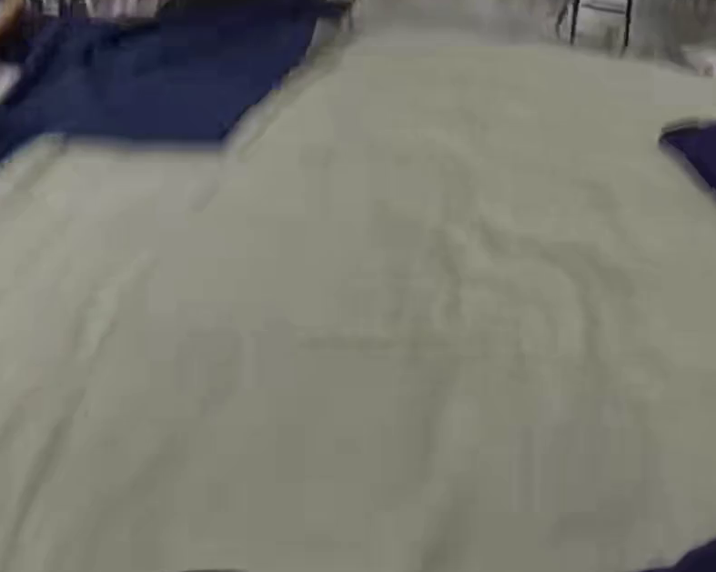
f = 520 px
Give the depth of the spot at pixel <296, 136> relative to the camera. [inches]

21.8 inches

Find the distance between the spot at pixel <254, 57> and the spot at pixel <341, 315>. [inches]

22.8 inches

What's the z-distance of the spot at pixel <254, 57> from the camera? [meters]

0.765 meters

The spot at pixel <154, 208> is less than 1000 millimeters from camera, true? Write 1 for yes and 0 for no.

1

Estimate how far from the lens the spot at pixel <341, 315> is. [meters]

0.347 meters

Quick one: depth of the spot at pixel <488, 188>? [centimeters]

45.3 centimeters

